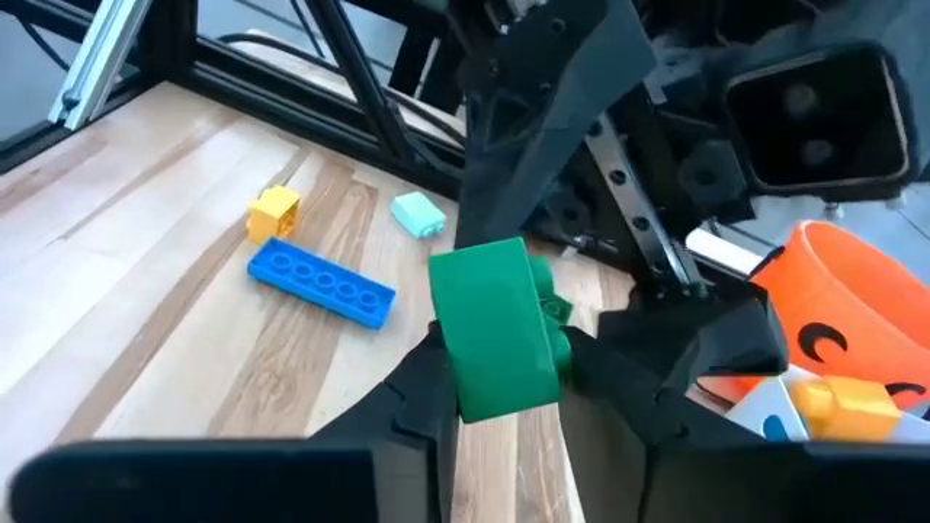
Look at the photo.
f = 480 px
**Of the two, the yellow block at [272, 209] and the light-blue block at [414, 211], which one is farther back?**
light-blue block

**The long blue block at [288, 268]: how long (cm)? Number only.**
9.7

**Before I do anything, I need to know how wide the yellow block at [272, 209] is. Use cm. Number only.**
3.3

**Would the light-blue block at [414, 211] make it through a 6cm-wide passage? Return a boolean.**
True

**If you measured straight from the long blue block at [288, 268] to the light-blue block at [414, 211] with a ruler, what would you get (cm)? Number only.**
13.1

